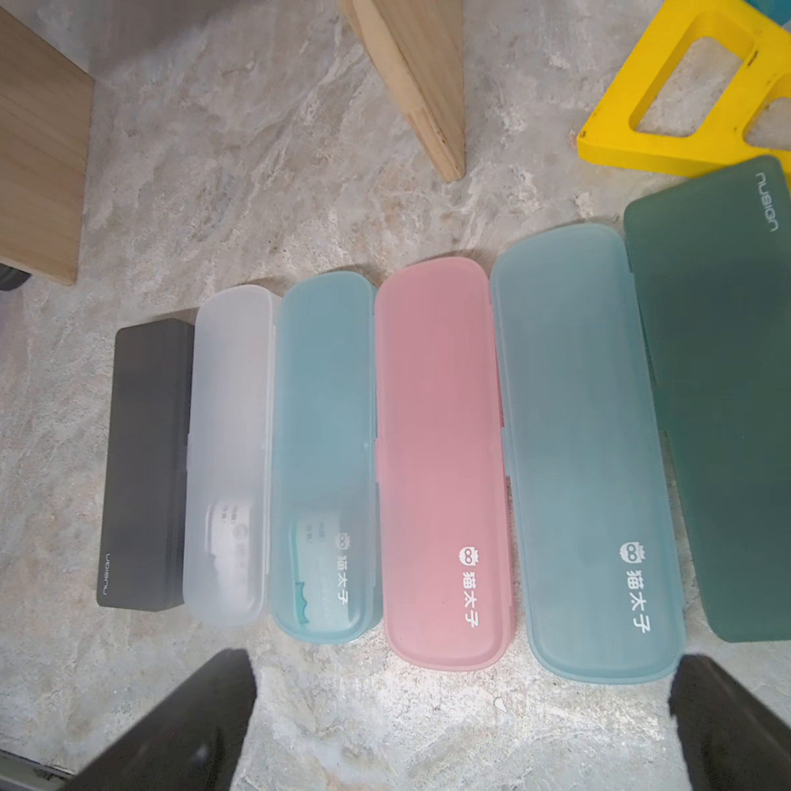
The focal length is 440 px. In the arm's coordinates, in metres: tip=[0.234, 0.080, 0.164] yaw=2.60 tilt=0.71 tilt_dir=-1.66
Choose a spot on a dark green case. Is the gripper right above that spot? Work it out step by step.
Dark green case: pixel (757, 410)
Spot straight below the gripper: (561, 571)
Error right in the image: about 0.089 m
Error up in the image: about 0.071 m
Image right, in the arm's axes = (cos(yaw), sin(yaw)) = (cos(2.60), sin(2.60)) = (-0.857, 0.516)
Image up, in the arm's axes = (-sin(yaw), cos(yaw)) = (-0.516, -0.857)
Move = error right * image right + error up * image up = 0.089 * (-0.857, 0.516) + 0.071 * (-0.516, -0.857) = (-0.113, -0.015) m
Goal = tip + move = (0.234, 0.080) + (-0.113, -0.015) = (0.121, 0.065) m
Distance to move = sqrt((-0.113)^2 + (-0.015)^2) = 0.114 m
Lined up (within 0.02 m)? 0.114 >= 0.02, so no
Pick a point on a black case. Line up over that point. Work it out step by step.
Black case: pixel (147, 467)
Spot straight below the gripper: (561, 571)
Error right in the image: about -0.300 m
Error up in the image: about 0.052 m
Image right, in the arm's axes = (cos(yaw), sin(yaw)) = (cos(2.60), sin(2.60)) = (-0.857, 0.516)
Image up, in the arm's axes = (-sin(yaw), cos(yaw)) = (-0.516, -0.857)
Move = error right * image right + error up * image up = -0.300 * (-0.857, 0.516) + 0.052 * (-0.516, -0.857) = (0.230, -0.199) m
Goal = tip + move = (0.234, 0.080) + (0.230, -0.199) = (0.464, -0.119) m
Distance to move = sqrt(0.230^2 + (-0.199)^2) = 0.304 m
Already lined up (within 0.02 m)? 0.304 >= 0.02, so no
